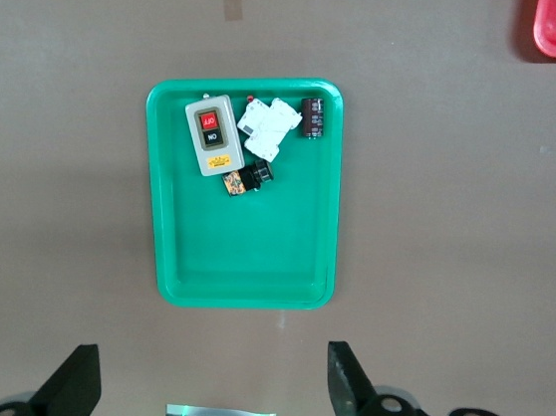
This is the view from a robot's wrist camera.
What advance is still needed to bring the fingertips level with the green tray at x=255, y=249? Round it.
approx. 42cm
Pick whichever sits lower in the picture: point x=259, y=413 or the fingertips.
point x=259, y=413
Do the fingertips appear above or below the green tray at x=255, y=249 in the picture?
below
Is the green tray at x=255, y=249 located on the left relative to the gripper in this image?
no
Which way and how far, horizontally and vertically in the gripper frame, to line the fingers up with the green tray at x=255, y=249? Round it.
right: 3cm, down: 4cm
